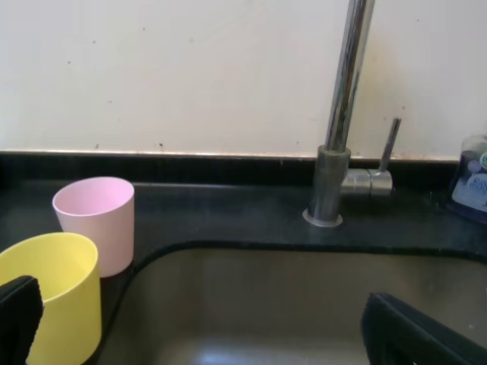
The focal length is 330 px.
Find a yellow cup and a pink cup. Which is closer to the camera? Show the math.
Yellow cup: at (55, 257), depth ~ 28.2 cm
Pink cup: at (93, 204), depth ~ 36.6 cm
Compare the depths: 28.2 < 36.6
Answer: yellow cup
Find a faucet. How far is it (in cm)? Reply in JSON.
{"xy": [339, 180], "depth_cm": 42.6}
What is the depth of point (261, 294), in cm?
39.9
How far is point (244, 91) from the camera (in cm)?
49.6
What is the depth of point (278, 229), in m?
0.428
